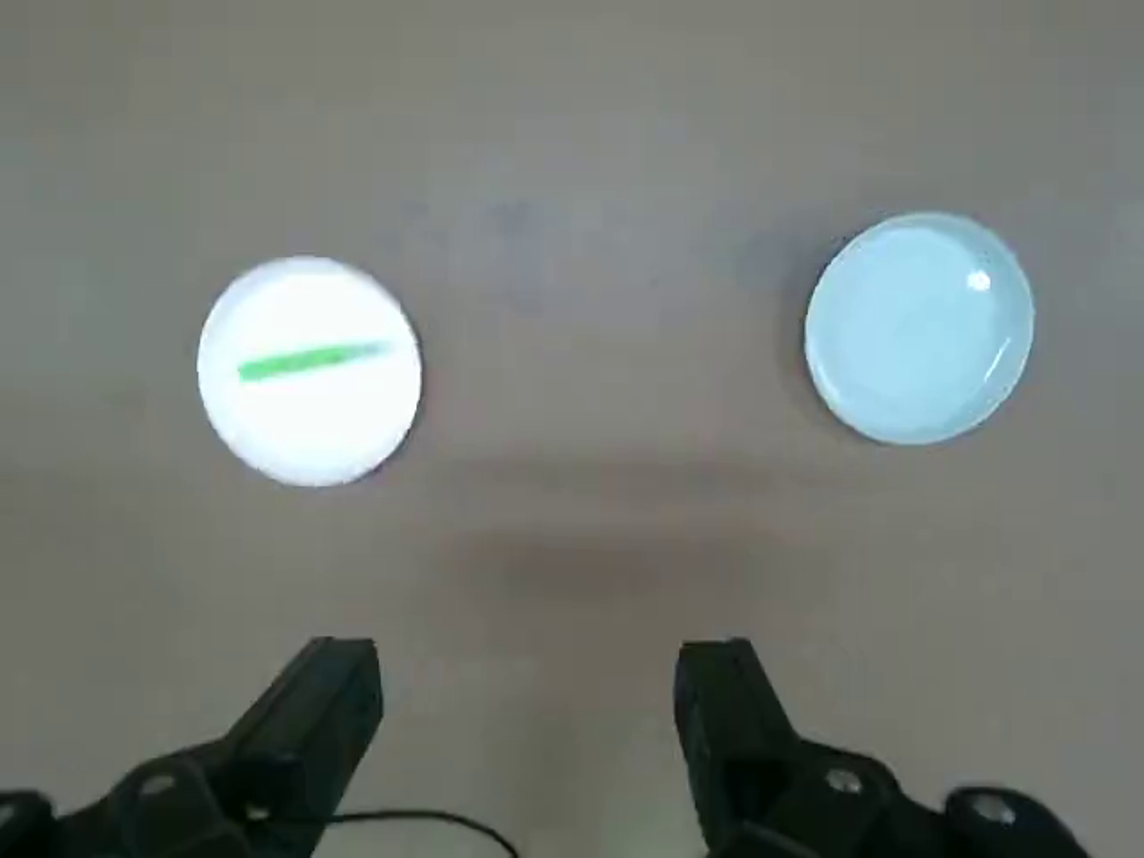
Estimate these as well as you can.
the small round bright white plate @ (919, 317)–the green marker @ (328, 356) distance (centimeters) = 49.0
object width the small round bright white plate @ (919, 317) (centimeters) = 18.6
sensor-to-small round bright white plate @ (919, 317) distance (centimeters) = 56.4
